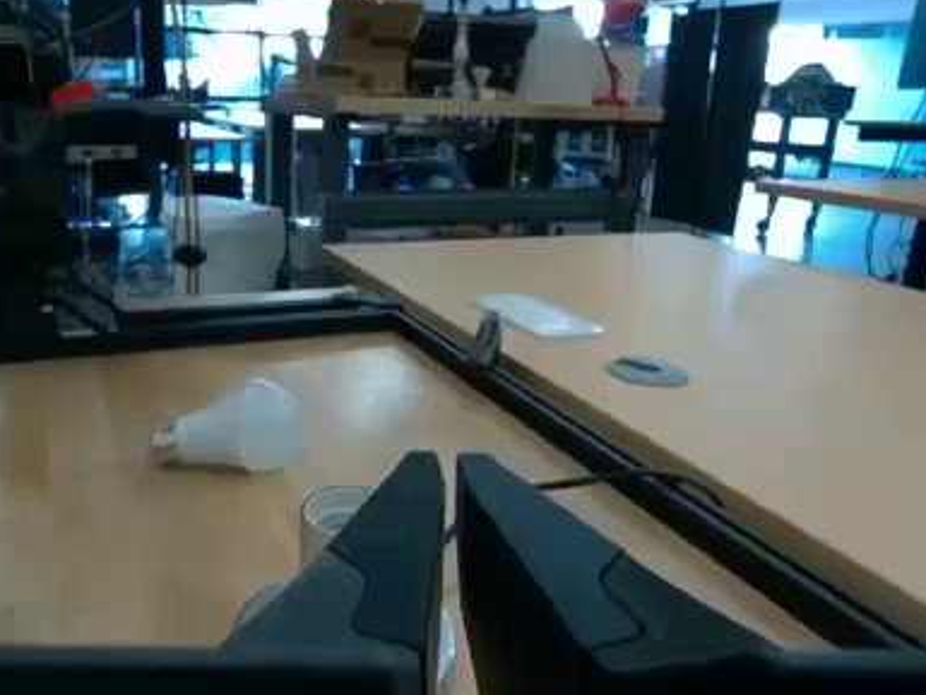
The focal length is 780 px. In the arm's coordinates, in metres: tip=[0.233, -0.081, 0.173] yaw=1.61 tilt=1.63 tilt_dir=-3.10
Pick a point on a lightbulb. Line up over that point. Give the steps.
Lightbulb: pixel (246, 434)
Going straight down, the gripper lands: below the picture
Gap right in the picture ≈ -0.087 m
Gap up in the picture ≈ 0.363 m
Picture right, in the arm's axes = (cos(yaw), sin(yaw)) = (cos(1.61), sin(1.61)) = (-0.039, 0.999)
Picture up, in the arm's axes = (-sin(yaw), cos(yaw)) = (-0.999, -0.039)
Move = gap right × picture right + gap up × picture up = -0.087 × (-0.039, 0.999) + 0.363 × (-0.999, -0.039) = (-0.359, -0.101) m
Goal = tip + move = (0.233, -0.081) + (-0.359, -0.101) = (-0.126, -0.182) m
Distance to move = √((-0.359)² + (-0.101)²) = 0.373 m
Lined up before the move (within 0.02 m)? 0.373 ≥ 0.02, so no
